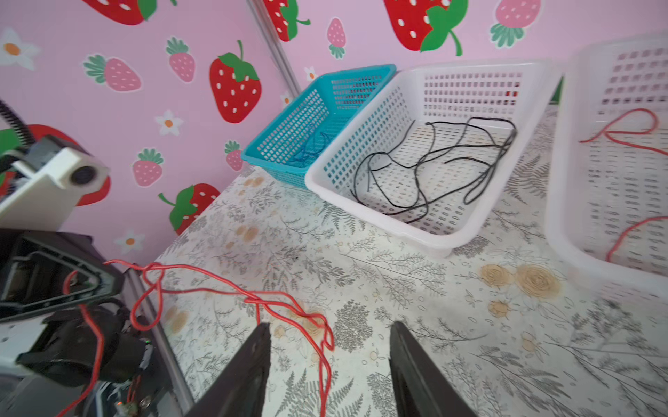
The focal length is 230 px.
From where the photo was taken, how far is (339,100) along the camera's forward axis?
2.286 ft

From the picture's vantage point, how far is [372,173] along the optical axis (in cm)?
46.7

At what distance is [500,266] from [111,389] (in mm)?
644

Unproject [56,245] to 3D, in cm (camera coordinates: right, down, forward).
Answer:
(-22.9, 3.4, 19.6)

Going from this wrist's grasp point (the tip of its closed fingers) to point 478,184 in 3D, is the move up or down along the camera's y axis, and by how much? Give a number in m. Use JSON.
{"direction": "up", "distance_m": 0.076}

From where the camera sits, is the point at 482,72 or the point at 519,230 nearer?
the point at 519,230

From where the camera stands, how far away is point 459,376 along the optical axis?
0.813 ft

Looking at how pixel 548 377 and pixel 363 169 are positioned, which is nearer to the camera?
pixel 548 377

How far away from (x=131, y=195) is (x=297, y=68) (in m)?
0.614

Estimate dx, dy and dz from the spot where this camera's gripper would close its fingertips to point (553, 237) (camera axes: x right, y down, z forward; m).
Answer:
(0.192, -0.023, 0.105)

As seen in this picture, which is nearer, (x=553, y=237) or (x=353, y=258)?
(x=553, y=237)

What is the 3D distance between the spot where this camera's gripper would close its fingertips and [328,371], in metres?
0.252

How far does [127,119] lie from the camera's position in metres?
0.565

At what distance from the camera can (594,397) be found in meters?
0.205

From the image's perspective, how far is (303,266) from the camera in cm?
41.9

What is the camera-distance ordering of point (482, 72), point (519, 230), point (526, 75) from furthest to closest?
1. point (482, 72)
2. point (526, 75)
3. point (519, 230)

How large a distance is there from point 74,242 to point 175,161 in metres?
0.516

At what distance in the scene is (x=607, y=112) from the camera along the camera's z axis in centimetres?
34.8

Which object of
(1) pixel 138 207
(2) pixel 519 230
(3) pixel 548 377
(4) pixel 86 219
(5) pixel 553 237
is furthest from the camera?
(1) pixel 138 207

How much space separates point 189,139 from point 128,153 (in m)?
0.144

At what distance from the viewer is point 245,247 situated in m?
0.509

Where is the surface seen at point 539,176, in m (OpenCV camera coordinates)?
(0.313, -0.038, 0.350)

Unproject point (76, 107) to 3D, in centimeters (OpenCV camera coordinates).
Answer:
(-54.7, -19.3, 50.4)

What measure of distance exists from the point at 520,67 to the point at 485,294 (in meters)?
0.335

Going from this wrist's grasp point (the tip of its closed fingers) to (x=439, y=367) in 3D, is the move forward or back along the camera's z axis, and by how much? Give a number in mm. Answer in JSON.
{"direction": "forward", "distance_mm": 164}

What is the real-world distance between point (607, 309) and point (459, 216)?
0.166 metres

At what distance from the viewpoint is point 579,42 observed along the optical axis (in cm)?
38.0
